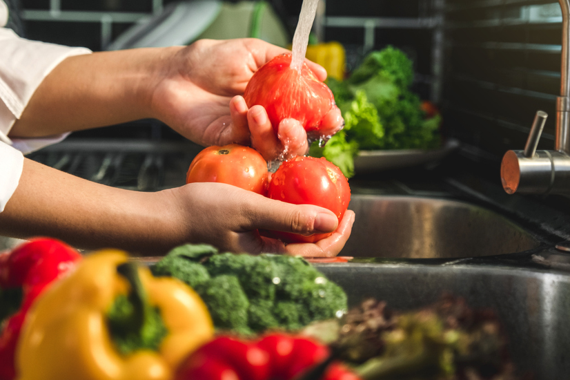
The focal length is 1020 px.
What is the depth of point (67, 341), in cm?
49.4
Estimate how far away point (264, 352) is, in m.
0.49
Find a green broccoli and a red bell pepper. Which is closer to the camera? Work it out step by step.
Green broccoli: pixel (256, 288), depth: about 64.1 cm
Red bell pepper: pixel (1, 311), depth: about 57.7 cm
Depths: 57.7 < 64.1
Answer: red bell pepper
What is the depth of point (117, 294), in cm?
50.7
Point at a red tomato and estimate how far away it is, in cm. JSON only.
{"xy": [289, 93], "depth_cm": 89.6}
